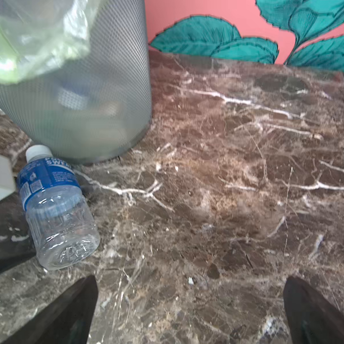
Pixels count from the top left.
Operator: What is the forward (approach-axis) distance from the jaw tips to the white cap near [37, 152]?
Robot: 183 millimetres
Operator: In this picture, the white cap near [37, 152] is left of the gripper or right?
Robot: left
